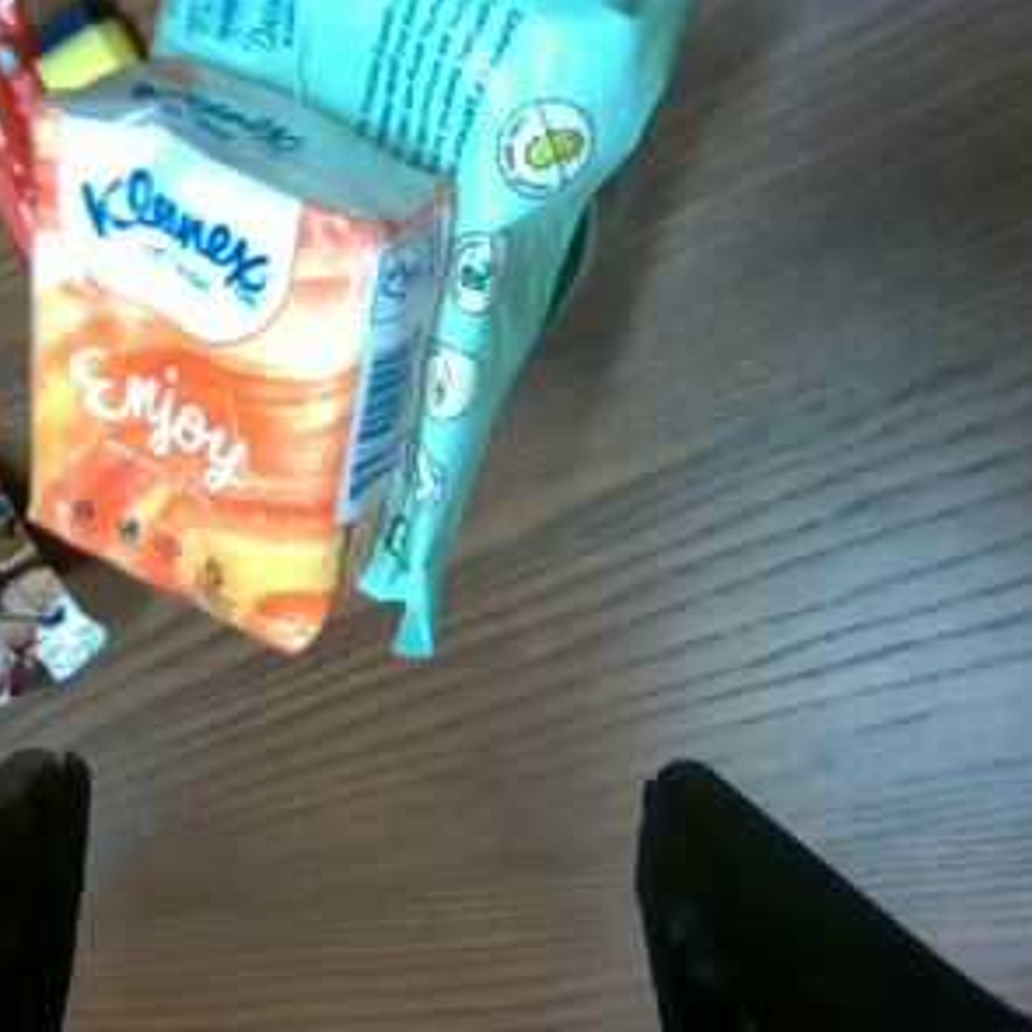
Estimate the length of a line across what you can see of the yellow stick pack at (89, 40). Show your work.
Actual size ≈ 2.4 cm
Edges: (36, 67), (120, 25)
Size in pixels = √((120 - 36)² + (67 - 25)²) = 94 px
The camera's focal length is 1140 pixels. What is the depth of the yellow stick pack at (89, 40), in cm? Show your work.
Depth = focal length × actual size / size in pixels = 1140 × 2.4 / 94 = 29.1 cm
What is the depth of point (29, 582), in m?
0.33
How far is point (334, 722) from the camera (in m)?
0.35
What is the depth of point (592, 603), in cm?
29.7
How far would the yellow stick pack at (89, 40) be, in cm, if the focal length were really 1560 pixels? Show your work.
Depth = focal length × actual size / size in pixels = 1560 × 2.4 / 94 = 39.8 cm
